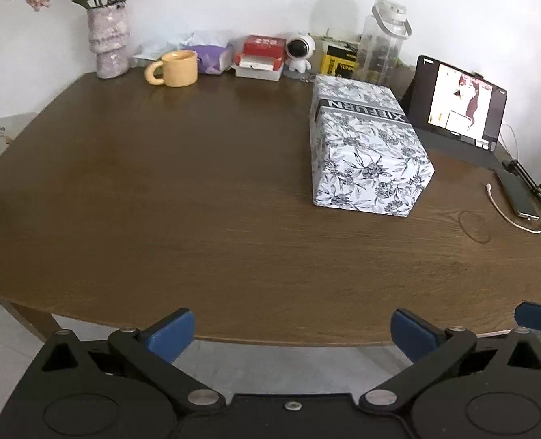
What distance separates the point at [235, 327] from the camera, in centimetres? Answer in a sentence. The point at [235, 327] appears at a camera distance of 30.4 cm.
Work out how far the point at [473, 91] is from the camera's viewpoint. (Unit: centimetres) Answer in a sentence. Relative to the camera, the point at [473, 91] sits at a depth of 57.6 cm.
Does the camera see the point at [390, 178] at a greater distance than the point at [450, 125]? No
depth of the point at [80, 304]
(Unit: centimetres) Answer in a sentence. Looking through the camera, the point at [80, 304] is about 30.0 cm away.
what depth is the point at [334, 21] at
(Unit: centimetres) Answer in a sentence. In camera coordinates, the point at [334, 21] has a depth of 67.7 cm.
